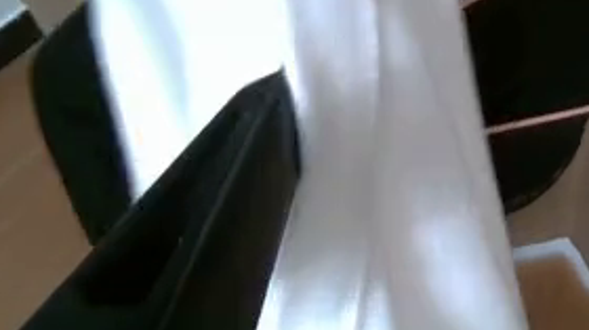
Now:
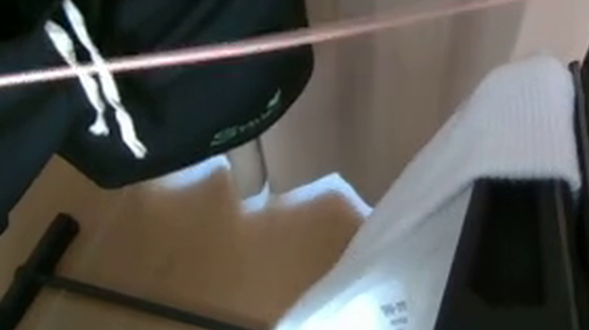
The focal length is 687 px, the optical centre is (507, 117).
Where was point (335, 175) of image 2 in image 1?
[564, 246]
